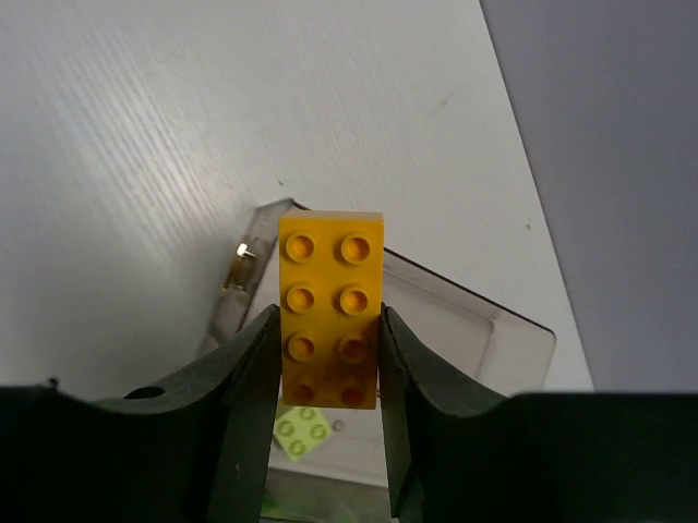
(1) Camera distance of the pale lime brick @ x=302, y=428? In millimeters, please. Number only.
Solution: 266
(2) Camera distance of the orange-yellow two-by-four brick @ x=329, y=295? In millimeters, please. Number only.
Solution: 137
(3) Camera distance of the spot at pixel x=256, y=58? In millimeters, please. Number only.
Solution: 260
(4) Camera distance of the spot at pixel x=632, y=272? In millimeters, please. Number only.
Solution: 349
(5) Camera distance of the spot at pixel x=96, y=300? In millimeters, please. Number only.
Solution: 230
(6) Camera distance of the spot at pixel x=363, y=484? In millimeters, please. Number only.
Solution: 316
